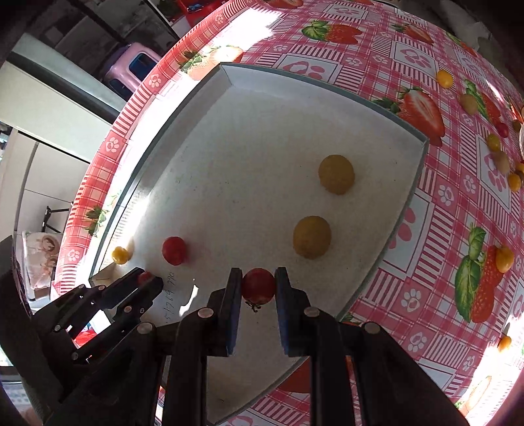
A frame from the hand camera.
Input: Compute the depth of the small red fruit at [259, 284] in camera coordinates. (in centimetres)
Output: Approximately 11.5 centimeters.
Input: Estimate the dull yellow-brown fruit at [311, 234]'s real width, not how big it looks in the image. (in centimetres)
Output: Approximately 2.4 centimeters.
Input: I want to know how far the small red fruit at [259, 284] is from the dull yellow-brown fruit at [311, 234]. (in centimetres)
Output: Approximately 4.3 centimeters.
